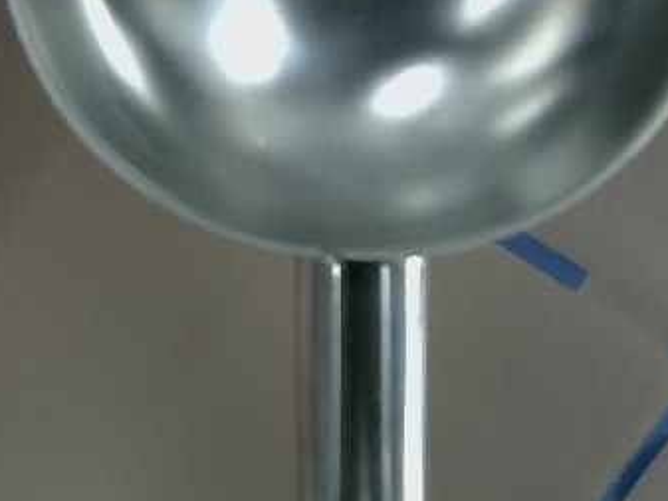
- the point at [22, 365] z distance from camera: 0.351 m
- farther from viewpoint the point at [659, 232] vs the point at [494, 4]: the point at [659, 232]
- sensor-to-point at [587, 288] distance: 0.385 m
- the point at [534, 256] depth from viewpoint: 0.377 m
